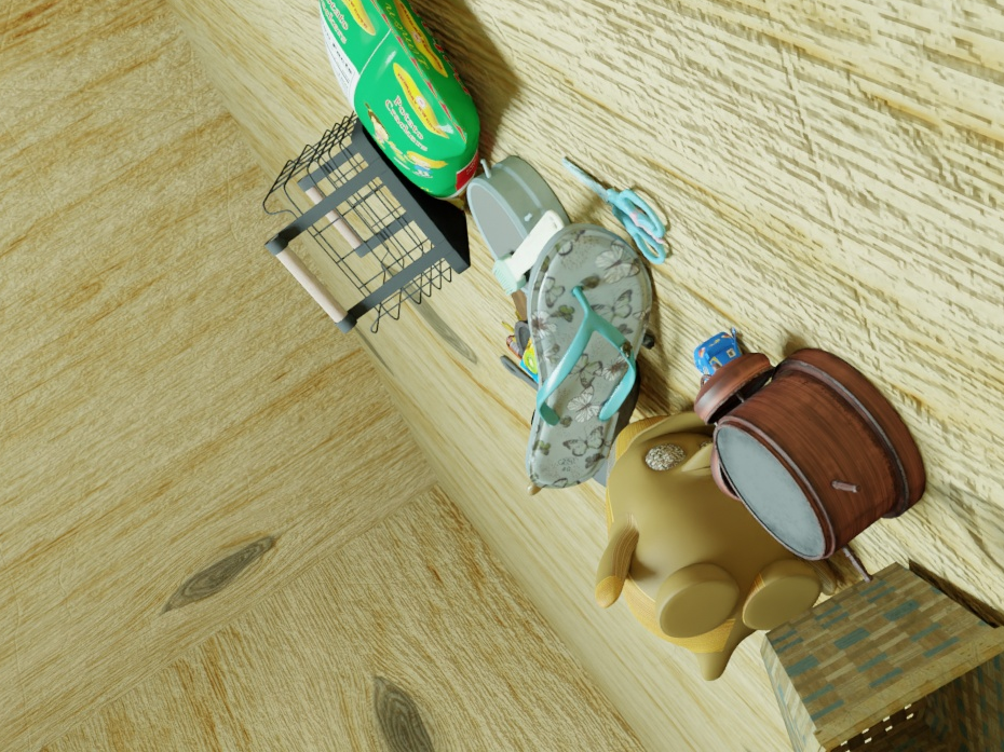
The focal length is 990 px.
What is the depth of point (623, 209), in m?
0.72
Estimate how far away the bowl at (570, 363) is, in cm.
91.9
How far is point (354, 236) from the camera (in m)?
0.93
